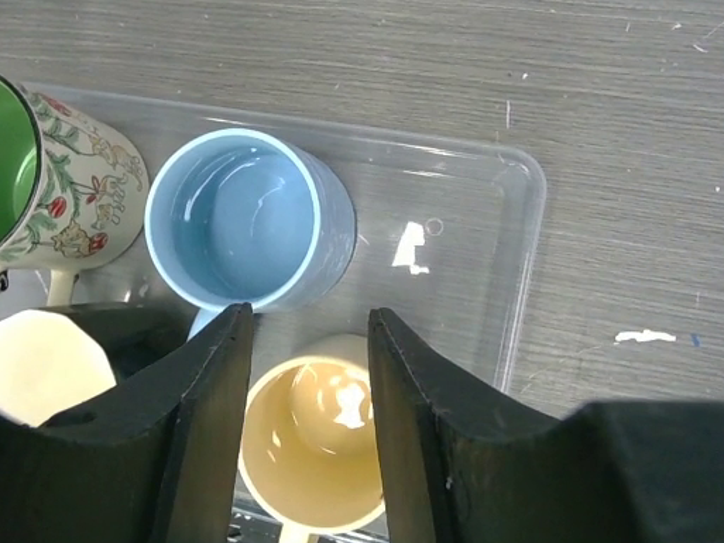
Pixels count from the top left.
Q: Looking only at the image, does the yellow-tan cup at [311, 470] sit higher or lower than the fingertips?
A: Lower
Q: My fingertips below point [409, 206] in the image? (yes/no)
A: Yes
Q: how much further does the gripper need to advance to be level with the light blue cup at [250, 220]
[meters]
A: 0.159 m
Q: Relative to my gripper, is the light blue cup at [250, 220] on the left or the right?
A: Left
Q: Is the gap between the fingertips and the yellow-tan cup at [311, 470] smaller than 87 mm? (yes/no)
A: No
